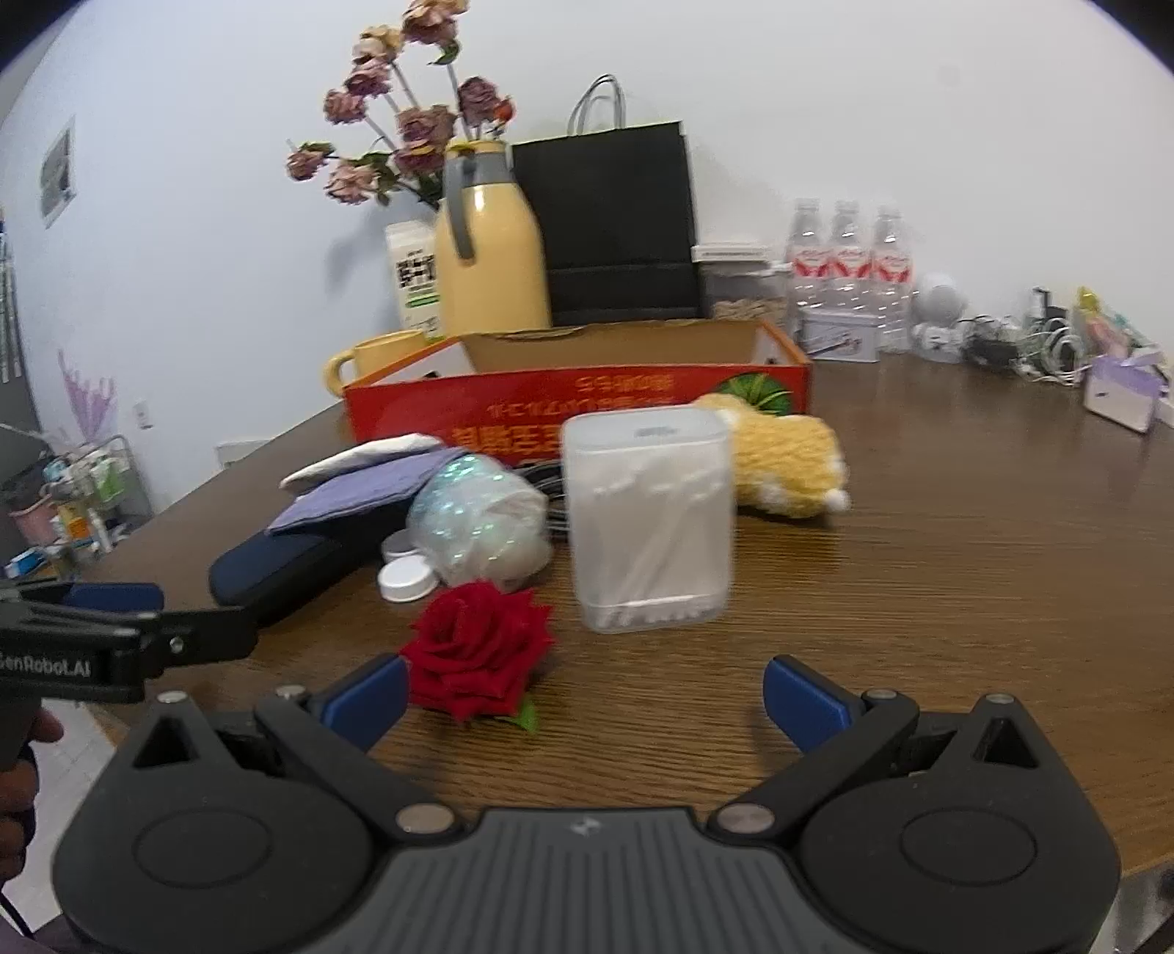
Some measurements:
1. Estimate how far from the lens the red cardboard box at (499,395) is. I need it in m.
Approximately 0.352 meters.
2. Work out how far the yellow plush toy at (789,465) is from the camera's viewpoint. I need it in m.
Approximately 0.267 meters.
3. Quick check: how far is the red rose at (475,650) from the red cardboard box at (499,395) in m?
About 0.215 meters, straight-line.
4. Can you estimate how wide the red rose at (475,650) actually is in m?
The red rose at (475,650): about 0.045 meters.
